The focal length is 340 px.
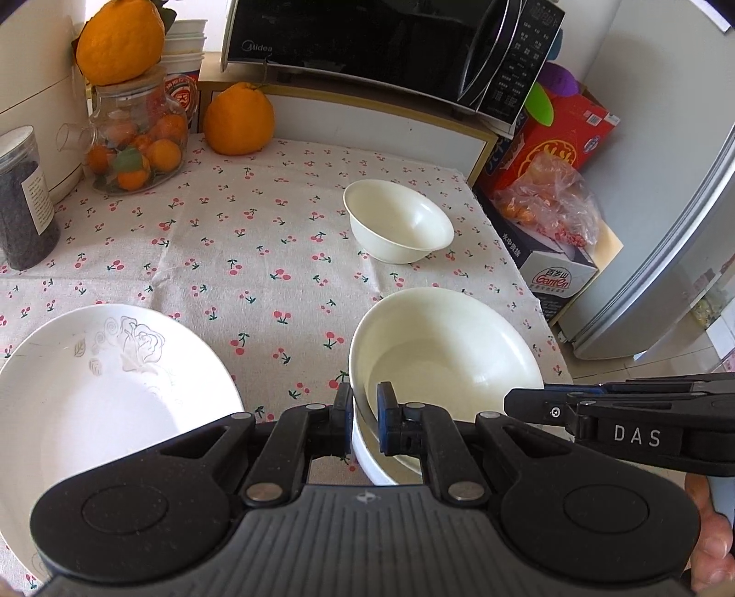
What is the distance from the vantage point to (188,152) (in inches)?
14.47

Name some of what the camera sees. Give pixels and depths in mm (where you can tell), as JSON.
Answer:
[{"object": "big bowl", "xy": [450, 348], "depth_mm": 209}, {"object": "large orange", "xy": [120, 39]}, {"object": "bench", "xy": [257, 256], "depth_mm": 296}, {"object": "microwave", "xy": [386, 46], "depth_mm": 357}]

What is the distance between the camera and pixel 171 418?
165 millimetres

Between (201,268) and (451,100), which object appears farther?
(451,100)

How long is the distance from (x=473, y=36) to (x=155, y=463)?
557 mm

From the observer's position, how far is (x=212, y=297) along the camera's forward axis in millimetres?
253

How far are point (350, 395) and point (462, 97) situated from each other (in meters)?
0.481

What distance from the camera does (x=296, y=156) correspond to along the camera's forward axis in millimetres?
432

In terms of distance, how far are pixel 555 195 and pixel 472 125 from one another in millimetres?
263

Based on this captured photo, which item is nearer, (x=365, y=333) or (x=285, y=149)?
(x=365, y=333)

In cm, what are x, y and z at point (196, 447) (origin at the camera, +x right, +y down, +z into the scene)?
(-4.4, 3.5, 7.7)

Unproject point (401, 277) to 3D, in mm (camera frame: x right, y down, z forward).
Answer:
(36, -33, 332)

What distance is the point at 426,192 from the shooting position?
47.0 centimetres

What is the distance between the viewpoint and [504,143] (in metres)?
0.675

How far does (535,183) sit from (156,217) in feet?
2.382

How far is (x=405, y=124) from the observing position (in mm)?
496

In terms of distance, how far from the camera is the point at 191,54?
29.8 centimetres

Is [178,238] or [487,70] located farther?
[487,70]
